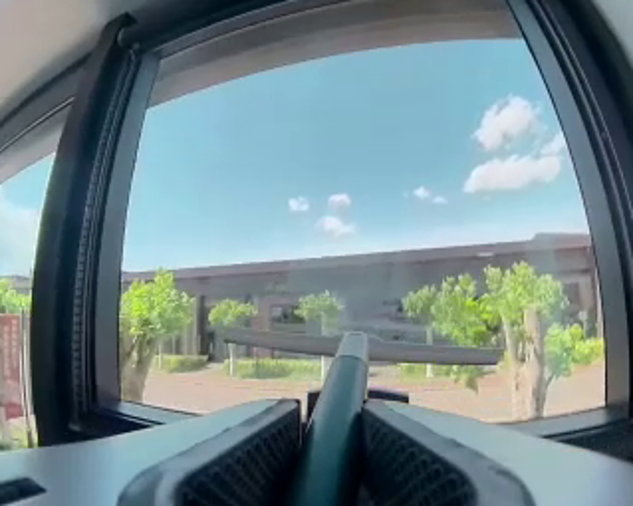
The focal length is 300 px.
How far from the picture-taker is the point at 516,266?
0.374 metres

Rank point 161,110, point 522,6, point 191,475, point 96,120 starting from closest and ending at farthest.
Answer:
point 191,475 → point 522,6 → point 96,120 → point 161,110

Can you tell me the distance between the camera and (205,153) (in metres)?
0.543

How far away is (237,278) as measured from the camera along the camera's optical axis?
0.476m

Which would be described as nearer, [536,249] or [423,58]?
[536,249]

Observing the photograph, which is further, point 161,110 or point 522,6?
point 161,110

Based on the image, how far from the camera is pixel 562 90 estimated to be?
32.8 cm

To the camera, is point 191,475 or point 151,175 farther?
point 151,175

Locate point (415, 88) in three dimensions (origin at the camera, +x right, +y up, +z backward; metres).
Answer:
(0.167, 0.282, -0.459)

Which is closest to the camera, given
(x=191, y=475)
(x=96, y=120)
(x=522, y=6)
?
(x=191, y=475)

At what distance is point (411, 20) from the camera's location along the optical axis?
47.6cm

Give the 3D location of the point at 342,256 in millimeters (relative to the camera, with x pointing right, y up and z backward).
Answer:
(38, -6, -442)

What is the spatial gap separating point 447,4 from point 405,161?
1.197 ft

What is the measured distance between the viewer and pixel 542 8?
1.043 ft

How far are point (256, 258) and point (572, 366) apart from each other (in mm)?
495

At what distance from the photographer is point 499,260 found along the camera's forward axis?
0.382m

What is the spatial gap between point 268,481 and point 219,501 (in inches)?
1.03

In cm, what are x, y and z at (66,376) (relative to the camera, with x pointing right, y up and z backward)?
(-42.3, -20.6, -40.6)

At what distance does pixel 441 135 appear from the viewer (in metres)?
0.435

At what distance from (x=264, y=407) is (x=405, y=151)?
0.439m

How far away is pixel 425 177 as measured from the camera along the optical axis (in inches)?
17.00

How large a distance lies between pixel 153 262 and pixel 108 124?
0.294 metres

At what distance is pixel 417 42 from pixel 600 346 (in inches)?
22.93
